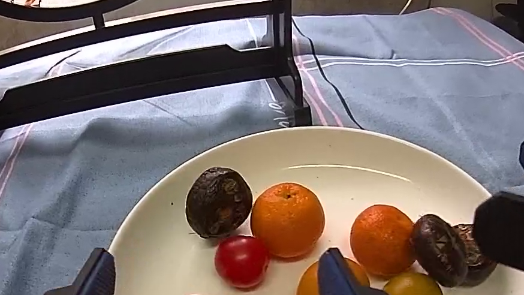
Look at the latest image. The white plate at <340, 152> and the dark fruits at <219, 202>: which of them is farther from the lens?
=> white plate
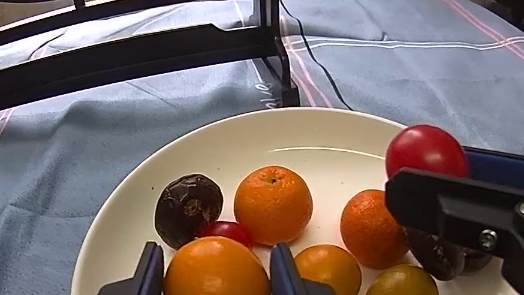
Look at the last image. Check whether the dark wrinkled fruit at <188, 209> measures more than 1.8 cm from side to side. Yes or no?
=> Yes
